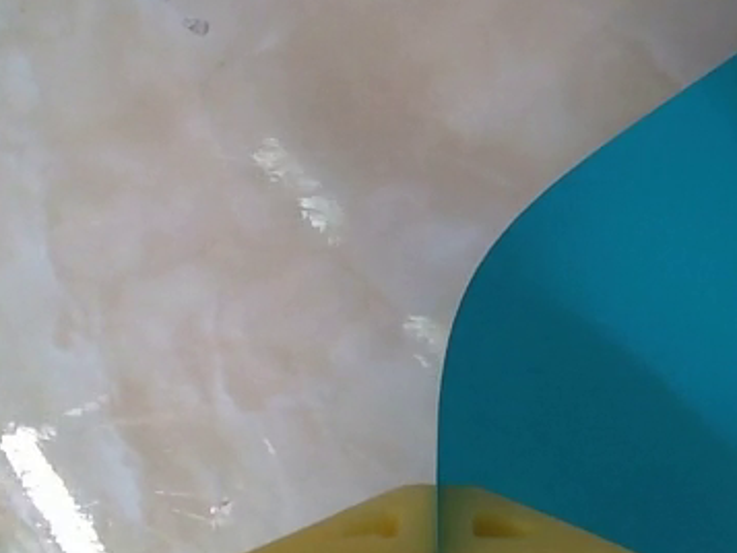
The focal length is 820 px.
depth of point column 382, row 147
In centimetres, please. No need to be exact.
About 15 cm.
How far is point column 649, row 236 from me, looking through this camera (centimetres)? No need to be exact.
It's roughly 14 cm from the lens.
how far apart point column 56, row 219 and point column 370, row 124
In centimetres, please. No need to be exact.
Close to 6 cm.
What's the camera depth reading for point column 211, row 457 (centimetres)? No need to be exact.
Its depth is about 15 cm.
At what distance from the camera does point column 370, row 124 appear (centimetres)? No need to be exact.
Depth: 15 cm.
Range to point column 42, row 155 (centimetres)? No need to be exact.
About 16 cm from the camera.
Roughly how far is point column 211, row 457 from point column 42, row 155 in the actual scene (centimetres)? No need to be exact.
Just about 7 cm.
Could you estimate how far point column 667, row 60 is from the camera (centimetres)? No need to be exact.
About 15 cm from the camera.
